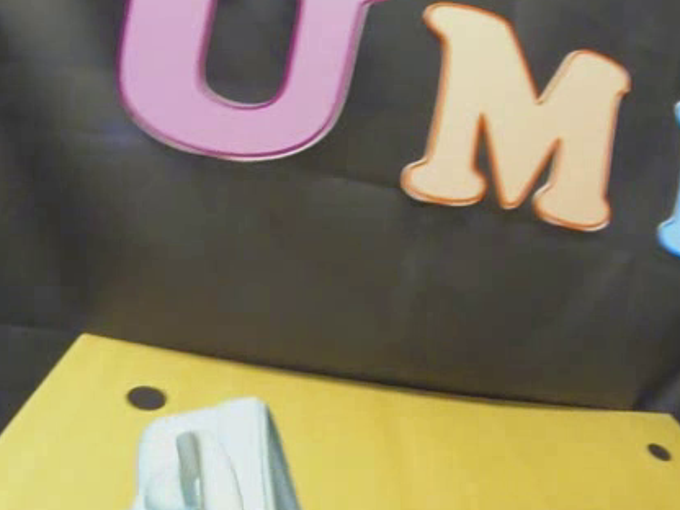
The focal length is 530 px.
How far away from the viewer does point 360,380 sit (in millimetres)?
743

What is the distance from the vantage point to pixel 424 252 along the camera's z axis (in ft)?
2.194

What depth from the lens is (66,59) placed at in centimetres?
52.3

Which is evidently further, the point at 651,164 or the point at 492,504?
the point at 651,164

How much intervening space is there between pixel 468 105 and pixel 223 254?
37.1 cm

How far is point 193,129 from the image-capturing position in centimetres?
57.7

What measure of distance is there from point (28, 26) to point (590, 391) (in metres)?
1.022

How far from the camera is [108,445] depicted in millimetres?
497

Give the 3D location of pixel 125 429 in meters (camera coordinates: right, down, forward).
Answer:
(-0.243, 0.226, 0.532)

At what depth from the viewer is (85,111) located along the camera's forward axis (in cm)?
55.1

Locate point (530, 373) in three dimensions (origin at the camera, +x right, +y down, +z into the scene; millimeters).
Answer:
(304, 199, 763)

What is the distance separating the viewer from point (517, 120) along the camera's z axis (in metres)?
0.619

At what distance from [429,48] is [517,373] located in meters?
0.536

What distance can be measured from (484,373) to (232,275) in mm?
406

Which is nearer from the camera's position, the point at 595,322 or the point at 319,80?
the point at 319,80

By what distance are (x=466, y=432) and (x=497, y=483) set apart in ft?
0.359

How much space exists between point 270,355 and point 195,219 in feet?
0.785

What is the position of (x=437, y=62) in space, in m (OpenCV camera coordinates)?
(0.124, -0.260, 0.583)

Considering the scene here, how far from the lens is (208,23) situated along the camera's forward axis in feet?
1.749

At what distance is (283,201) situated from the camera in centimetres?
62.6

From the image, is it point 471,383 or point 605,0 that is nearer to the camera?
point 605,0
